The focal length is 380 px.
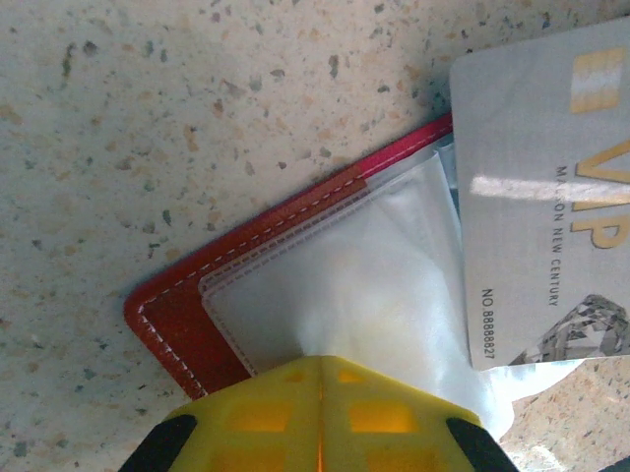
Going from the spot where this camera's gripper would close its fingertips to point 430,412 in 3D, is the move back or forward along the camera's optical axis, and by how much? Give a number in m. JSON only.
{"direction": "back", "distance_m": 0.028}

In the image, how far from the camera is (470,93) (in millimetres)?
79

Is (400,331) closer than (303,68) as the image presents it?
No

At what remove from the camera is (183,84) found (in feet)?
0.23

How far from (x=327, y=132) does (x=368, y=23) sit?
0.02 m

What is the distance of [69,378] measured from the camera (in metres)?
0.08

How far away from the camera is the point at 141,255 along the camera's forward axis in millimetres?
77

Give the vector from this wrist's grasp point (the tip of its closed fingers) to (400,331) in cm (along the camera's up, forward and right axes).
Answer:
(0.9, 0.7, 2.1)

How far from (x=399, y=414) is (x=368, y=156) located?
0.05 meters

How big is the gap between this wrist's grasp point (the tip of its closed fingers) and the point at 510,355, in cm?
5.7

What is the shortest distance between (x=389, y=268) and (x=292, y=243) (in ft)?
0.08

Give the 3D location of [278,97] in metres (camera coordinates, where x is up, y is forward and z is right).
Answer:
(0.028, 0.077, -0.007)

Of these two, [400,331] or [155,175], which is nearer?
[155,175]

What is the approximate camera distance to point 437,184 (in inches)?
3.56

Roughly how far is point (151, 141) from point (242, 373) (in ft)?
0.18

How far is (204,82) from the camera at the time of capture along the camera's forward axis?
0.07 meters

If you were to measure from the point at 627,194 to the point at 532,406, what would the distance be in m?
0.10

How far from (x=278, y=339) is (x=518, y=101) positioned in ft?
0.24

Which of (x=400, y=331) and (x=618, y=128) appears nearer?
(x=618, y=128)

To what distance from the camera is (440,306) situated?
0.333 ft

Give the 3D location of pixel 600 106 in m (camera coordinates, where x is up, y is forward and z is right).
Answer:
(0.026, 0.077, 0.058)

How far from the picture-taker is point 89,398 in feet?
0.27

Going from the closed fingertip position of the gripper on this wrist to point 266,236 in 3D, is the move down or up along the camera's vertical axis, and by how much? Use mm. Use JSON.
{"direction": "up", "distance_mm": 34}

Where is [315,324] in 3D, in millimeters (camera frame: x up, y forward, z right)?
(-21, 90, 0)

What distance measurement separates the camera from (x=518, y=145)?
82mm
